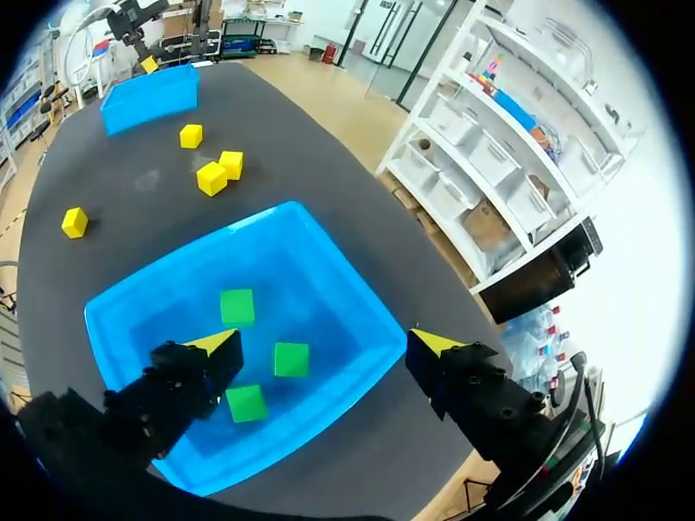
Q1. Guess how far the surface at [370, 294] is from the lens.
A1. about 19.3 cm

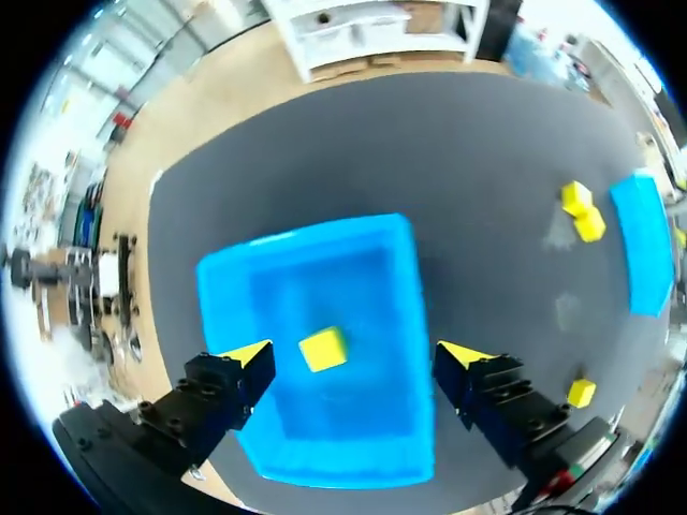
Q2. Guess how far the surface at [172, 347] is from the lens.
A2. about 24.2 cm

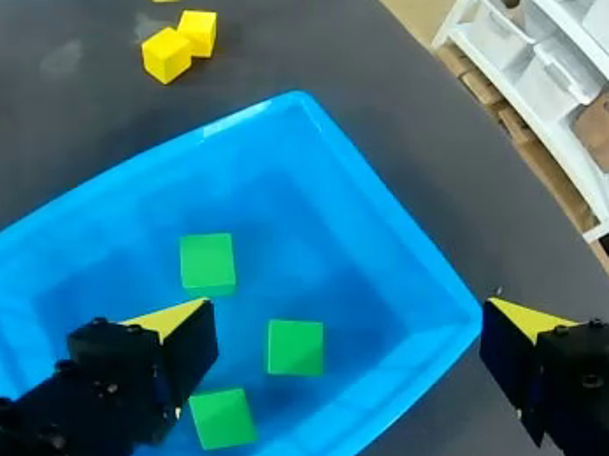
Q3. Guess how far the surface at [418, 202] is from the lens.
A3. about 27.7 cm

